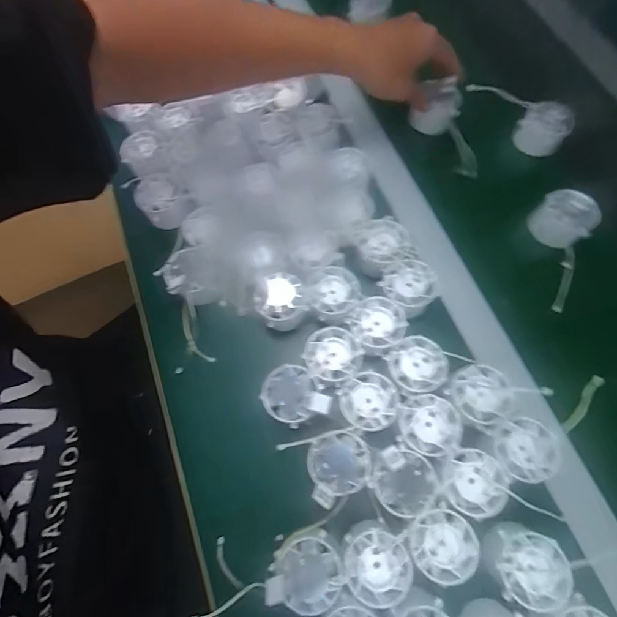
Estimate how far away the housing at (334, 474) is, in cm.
29.6
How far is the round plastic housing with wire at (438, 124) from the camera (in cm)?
42.6
